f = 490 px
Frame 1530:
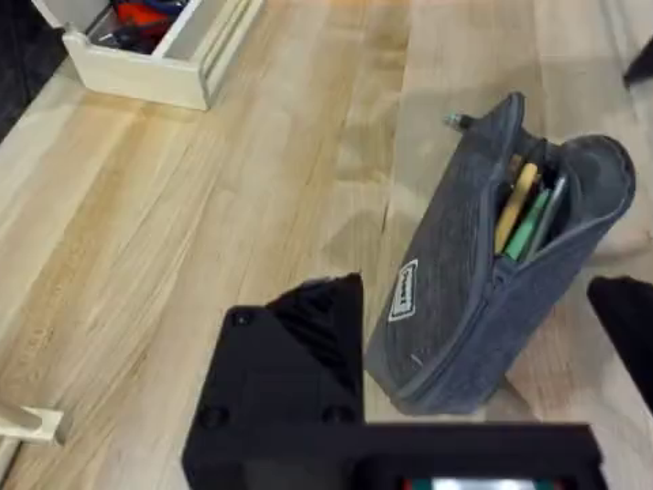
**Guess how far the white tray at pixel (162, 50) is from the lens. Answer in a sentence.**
I'd estimate 43 cm.

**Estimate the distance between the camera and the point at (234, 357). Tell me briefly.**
Roughly 12 cm.

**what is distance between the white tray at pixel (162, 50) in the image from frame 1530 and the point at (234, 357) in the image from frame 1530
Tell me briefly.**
About 38 cm, straight-line.

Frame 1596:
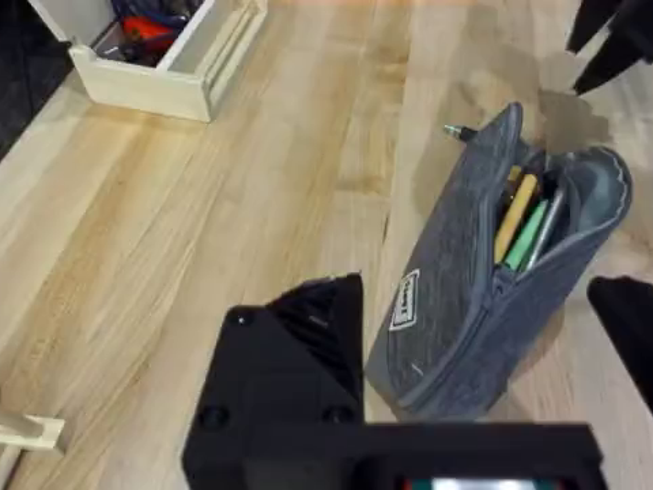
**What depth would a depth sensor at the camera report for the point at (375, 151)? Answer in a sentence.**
The depth is 43 cm.

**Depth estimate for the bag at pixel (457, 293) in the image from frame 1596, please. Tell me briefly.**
Approximately 26 cm.

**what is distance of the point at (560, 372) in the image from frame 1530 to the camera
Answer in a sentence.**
It's 31 cm away.

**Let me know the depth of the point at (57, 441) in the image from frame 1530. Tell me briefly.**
29 cm or so.

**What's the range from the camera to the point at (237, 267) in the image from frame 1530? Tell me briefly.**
About 36 cm.

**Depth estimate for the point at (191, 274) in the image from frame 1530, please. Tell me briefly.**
Roughly 35 cm from the viewpoint.

